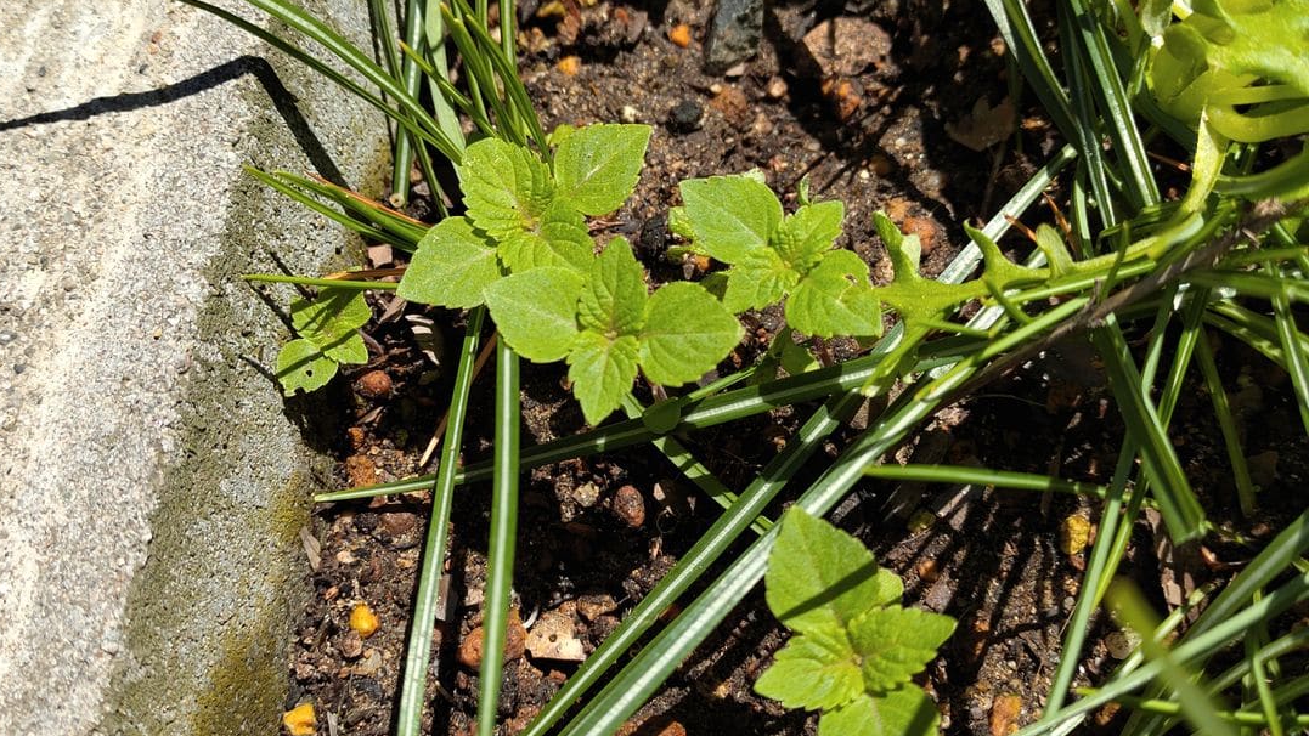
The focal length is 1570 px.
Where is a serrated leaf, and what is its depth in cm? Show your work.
Pixel: (823, 572)
Opposite edges: (772, 556), (898, 596)
Apparent size = √((898 − 772)² + (596 − 556)²) = 132 px
True size ≈ 2.4 cm
Depth = focal length × true size / apparent size = 1570 × 2.4 / 132 = 28.5 cm
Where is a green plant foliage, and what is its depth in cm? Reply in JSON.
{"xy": [852, 660], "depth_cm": 28.8}
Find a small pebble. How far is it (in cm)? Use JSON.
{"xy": [734, 20], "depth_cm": 39.1}
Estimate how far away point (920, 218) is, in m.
0.369
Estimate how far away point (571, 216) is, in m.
0.318
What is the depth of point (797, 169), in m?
0.379
